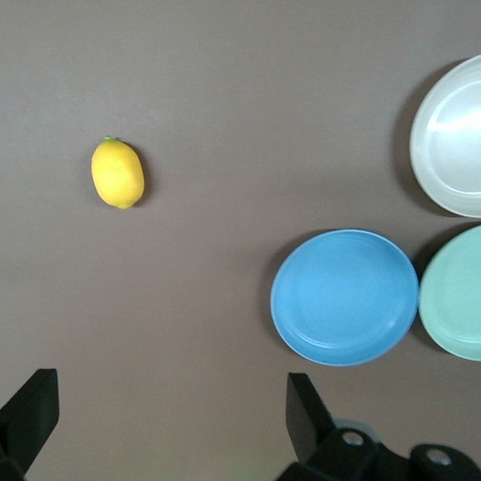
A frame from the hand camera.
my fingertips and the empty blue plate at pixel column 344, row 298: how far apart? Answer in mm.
roughly 442 mm
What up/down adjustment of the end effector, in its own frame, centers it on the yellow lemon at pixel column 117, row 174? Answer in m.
The up/down offset of the yellow lemon at pixel column 117, row 174 from the tool axis, in gripper coordinates, is 0.120 m up.
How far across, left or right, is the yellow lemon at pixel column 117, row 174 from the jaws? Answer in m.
Probably 0.087 m to the left.
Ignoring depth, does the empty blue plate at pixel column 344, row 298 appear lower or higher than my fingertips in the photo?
In the photo, the empty blue plate at pixel column 344, row 298 appears higher than the fingertips.
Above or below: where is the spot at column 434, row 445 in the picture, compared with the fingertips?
The spot at column 434, row 445 appears below the fingertips in the picture.
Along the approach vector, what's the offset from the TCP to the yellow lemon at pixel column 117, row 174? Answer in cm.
Estimated 31.7 cm.
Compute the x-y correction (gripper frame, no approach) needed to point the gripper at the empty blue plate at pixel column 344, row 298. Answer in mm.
It's 217 mm to the right and 47 mm down in the gripper's frame.
